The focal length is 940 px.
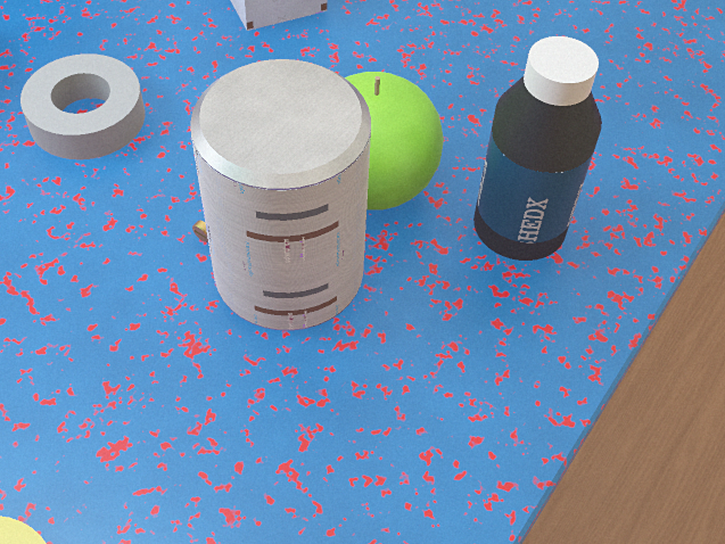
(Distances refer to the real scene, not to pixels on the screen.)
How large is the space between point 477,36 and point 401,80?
13.5 cm

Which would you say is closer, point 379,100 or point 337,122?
point 337,122

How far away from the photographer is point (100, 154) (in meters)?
0.51

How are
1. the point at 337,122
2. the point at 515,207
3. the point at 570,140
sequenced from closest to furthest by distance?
the point at 337,122 < the point at 570,140 < the point at 515,207

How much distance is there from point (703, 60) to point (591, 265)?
0.18 meters

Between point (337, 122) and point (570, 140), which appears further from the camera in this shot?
point (570, 140)

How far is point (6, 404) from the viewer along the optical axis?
42.4cm

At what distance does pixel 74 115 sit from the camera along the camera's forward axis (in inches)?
19.93

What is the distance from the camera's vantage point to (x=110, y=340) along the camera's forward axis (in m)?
0.45

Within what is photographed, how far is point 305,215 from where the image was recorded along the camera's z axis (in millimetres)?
381

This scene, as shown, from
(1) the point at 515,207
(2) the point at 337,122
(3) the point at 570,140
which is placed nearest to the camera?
(2) the point at 337,122

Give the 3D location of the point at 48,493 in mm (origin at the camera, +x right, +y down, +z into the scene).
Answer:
(-133, 94, 400)

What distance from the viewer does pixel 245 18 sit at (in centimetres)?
57.3

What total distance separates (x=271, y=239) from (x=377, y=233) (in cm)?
10.8

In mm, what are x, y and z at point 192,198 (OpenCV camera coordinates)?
(-90, -39, 499)

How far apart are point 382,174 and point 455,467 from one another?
14.2 centimetres

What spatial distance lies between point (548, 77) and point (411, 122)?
7.9 centimetres

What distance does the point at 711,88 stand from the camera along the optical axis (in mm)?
563

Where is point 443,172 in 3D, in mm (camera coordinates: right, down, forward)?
(44, -55, 516)

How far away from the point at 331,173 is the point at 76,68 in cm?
22.9

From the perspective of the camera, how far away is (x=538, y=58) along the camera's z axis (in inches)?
15.97

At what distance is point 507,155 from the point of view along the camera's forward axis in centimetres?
43.2
